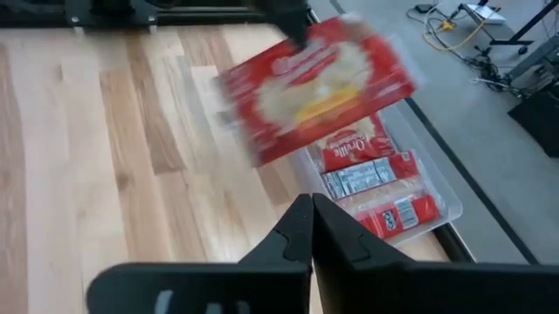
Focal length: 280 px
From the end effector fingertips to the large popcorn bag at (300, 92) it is 184 millimetres.
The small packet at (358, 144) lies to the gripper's right.
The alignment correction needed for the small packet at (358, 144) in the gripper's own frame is 102 millimetres to the right and 71 millimetres down.
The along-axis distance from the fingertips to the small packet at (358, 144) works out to 299 millimetres.
